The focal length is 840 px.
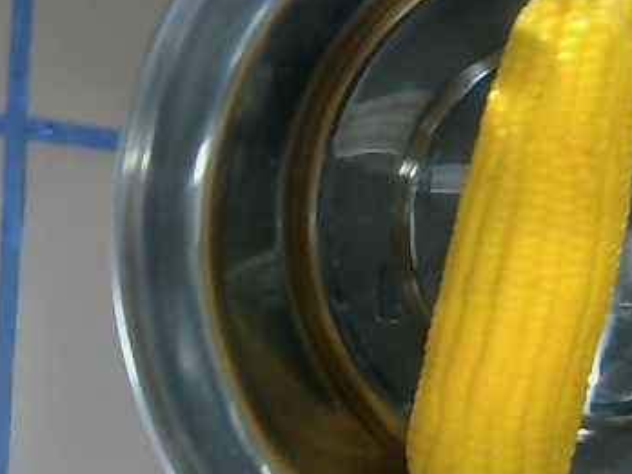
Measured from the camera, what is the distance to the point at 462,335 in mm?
228

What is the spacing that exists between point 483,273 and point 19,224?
221 millimetres

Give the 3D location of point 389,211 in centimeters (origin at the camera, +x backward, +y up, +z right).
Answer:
(-29.6, 0.9, 2.6)

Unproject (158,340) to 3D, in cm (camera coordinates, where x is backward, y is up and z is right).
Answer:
(-22.0, -2.6, -4.0)

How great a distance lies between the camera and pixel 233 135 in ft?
0.726

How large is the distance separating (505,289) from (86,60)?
210 millimetres

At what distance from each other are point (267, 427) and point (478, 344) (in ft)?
0.200

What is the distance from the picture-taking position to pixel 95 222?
0.356 meters

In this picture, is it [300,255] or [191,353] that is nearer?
[191,353]

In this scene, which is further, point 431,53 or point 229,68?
point 431,53

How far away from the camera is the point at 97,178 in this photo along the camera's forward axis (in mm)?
354

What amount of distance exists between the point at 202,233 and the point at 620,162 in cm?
11.3

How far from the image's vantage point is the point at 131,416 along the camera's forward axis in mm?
362

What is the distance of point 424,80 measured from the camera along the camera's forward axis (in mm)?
284

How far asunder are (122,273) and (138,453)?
16.9cm

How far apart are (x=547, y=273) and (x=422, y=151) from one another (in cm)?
8.7

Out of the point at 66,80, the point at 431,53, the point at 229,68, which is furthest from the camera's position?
the point at 66,80

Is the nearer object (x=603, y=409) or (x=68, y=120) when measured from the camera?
(x=603, y=409)

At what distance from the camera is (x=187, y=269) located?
0.720ft

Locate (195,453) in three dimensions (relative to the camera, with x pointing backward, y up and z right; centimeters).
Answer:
(-21.8, -5.5, -3.0)

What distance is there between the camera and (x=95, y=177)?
35.4 centimetres

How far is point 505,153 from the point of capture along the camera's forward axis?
21.9 cm

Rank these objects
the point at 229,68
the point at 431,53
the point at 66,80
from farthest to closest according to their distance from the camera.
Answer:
the point at 66,80, the point at 431,53, the point at 229,68
